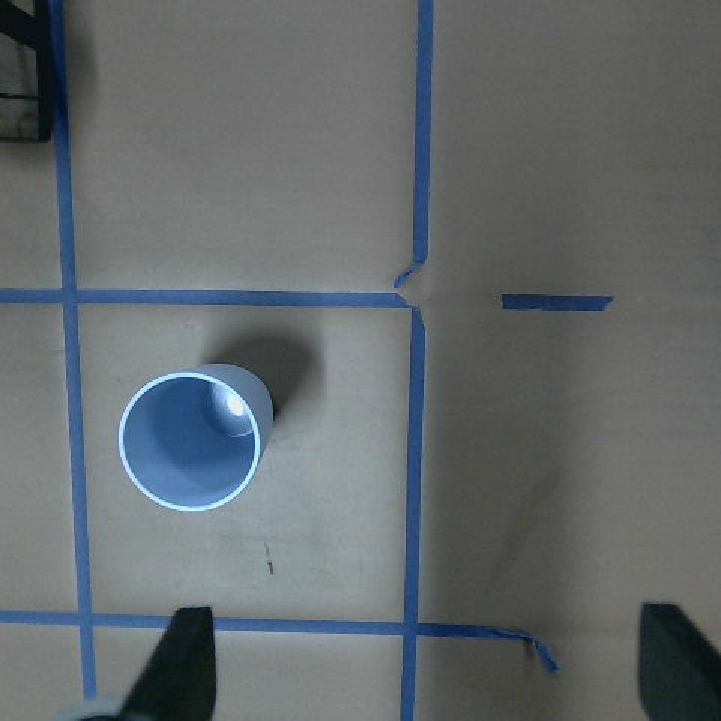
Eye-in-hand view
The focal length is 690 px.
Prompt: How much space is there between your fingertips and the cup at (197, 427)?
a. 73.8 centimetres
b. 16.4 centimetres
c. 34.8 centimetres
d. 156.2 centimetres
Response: c.

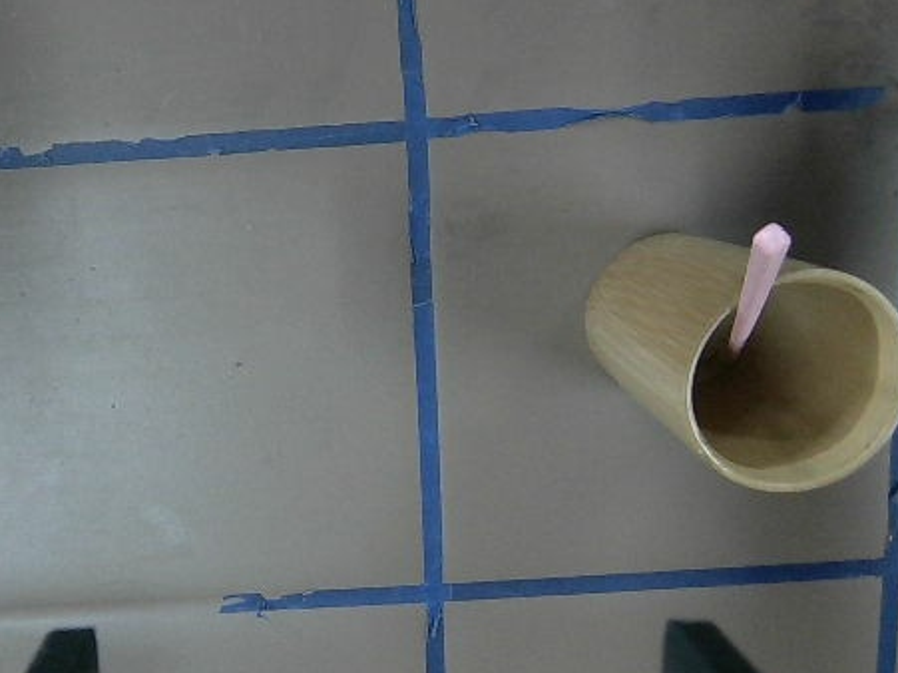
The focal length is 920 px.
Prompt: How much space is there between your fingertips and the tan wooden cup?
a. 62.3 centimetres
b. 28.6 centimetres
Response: b.

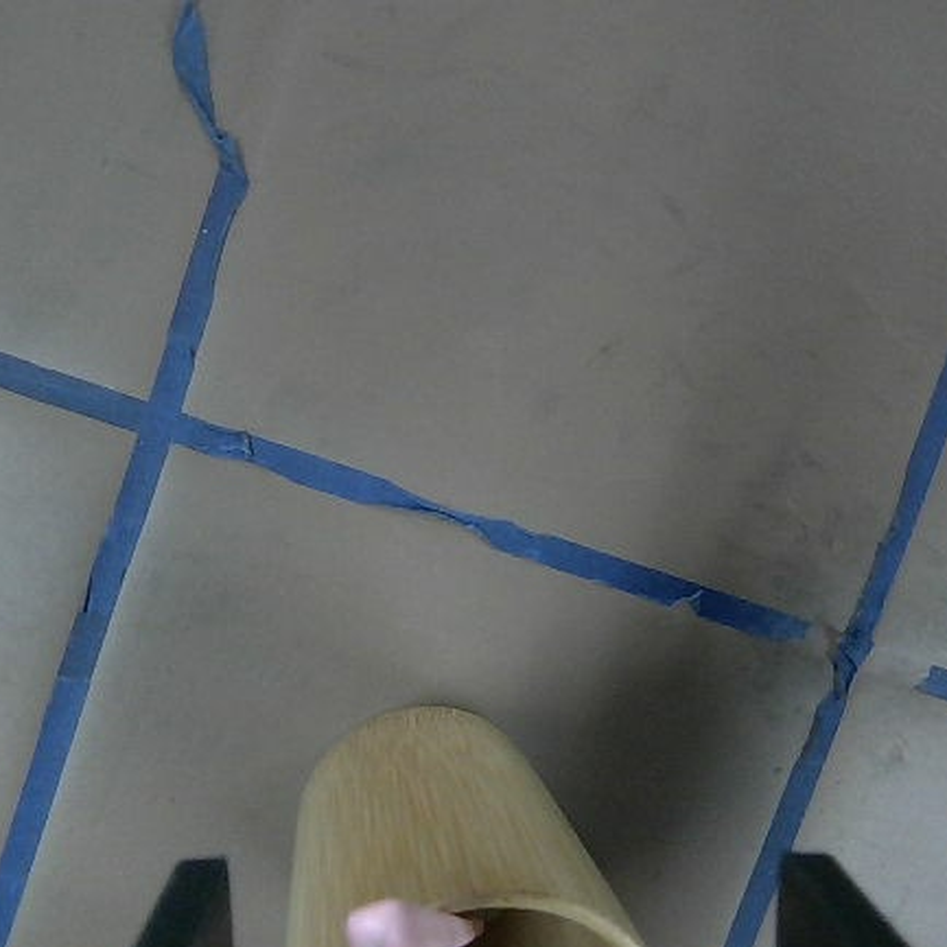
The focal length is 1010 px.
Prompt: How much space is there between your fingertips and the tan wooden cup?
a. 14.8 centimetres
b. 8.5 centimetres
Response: b.

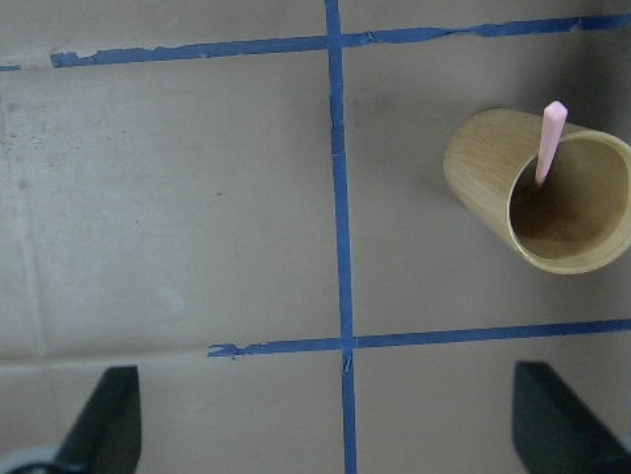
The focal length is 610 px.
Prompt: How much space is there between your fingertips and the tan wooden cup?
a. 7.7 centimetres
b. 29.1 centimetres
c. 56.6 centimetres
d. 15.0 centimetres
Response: b.

